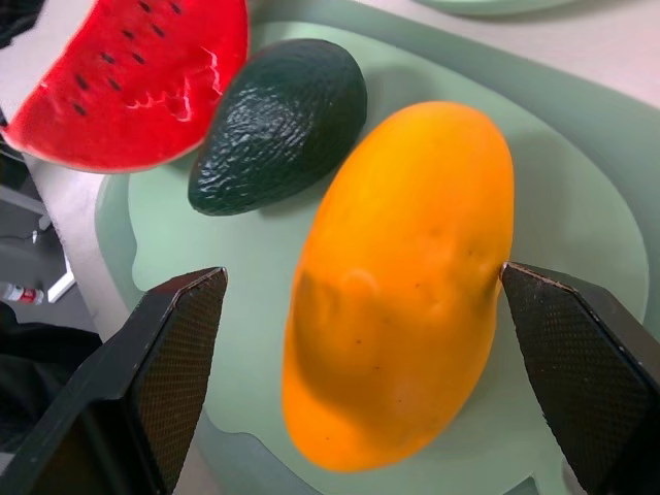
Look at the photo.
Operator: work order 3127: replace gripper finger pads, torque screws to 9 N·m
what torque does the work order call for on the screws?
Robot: 9 N·m
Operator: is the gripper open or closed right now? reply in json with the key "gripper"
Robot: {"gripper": "open"}
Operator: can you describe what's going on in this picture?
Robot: a dark two-fingered gripper is positioned around a smooth orange-yellow fruit, which looks like a toy mango or papaya, on a pale green surface. next to it are a dark green avocado-like item and a red watermelon slice with black seeds. part of a light tabletop and a darker floor area show at the edges.
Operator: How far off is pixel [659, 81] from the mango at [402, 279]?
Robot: About 12.7 cm.
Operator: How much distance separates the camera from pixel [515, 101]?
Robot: About 15.7 cm.
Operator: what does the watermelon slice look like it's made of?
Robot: it looks like shiny molded plastic or foam.
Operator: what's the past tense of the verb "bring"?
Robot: brought
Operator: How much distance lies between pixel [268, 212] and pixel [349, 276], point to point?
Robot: About 10.8 cm.
